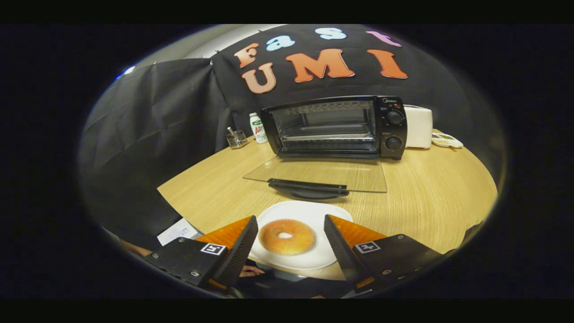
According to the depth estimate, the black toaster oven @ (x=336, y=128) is 18 in from the camera.
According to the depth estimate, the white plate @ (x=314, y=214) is 9 in from the camera.
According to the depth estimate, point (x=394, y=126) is 10 in from the camera.
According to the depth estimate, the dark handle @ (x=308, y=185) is 10 in from the camera.
